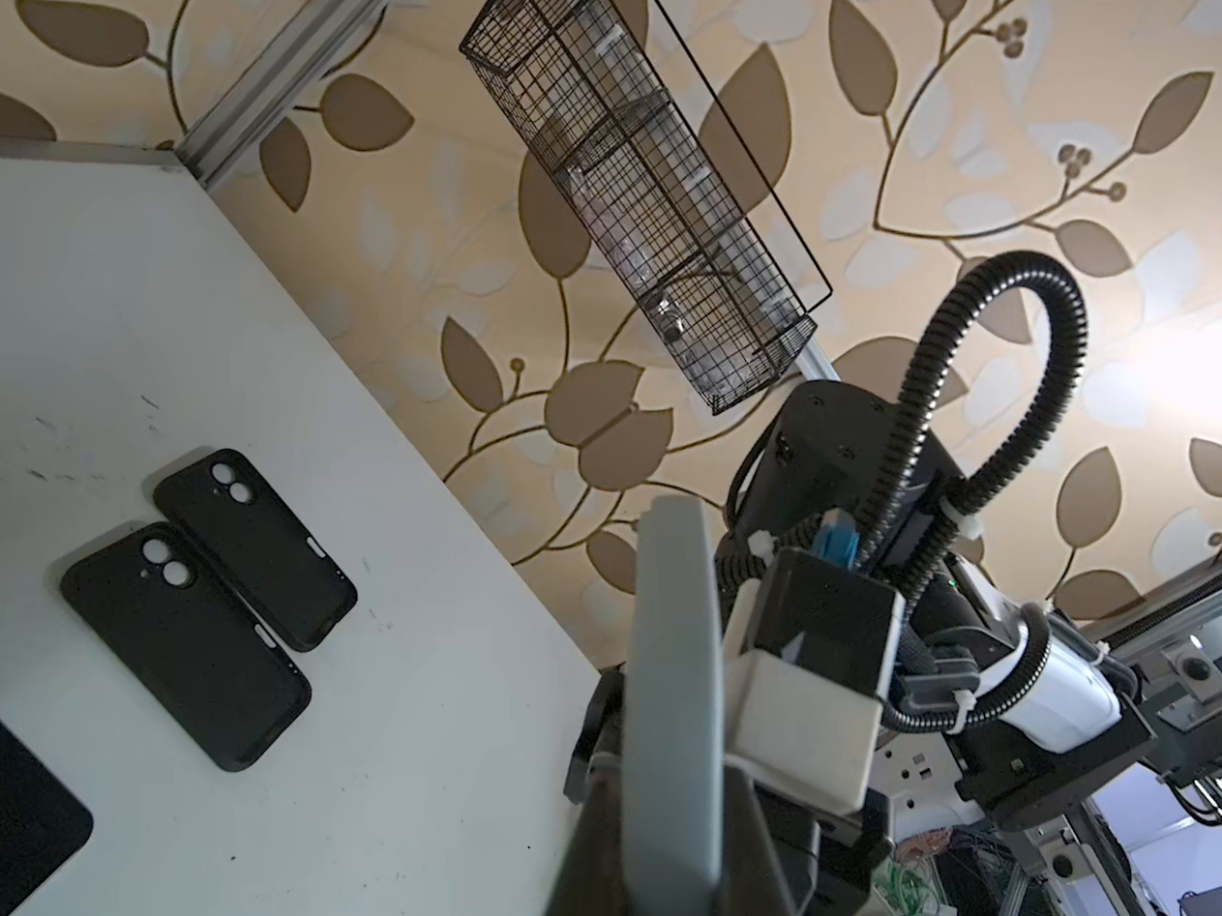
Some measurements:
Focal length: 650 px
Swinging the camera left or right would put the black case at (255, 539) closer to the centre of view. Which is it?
left
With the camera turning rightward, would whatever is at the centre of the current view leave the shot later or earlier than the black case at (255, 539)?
later
